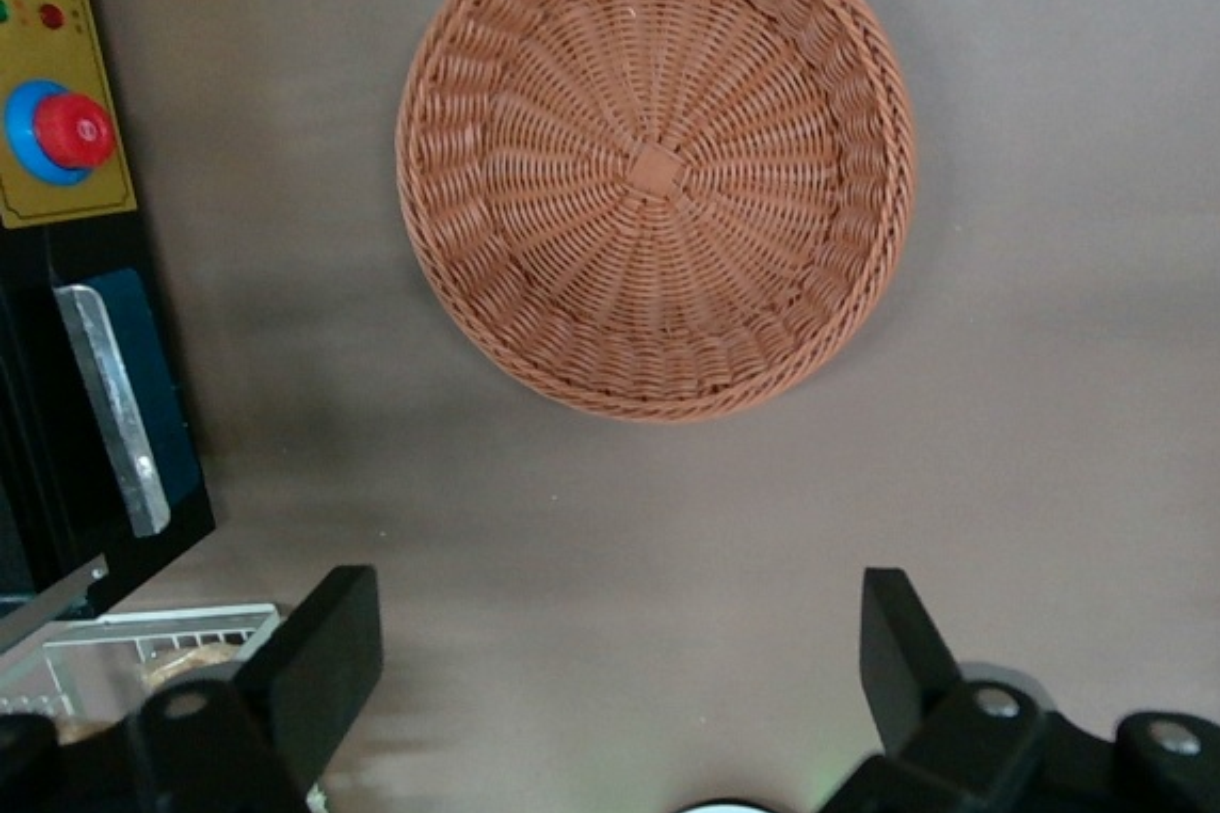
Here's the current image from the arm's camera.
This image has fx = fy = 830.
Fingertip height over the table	15 inches
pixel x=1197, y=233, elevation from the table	0 inches
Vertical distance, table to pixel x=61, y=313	4 inches
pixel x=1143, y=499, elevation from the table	0 inches
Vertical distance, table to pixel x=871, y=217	2 inches
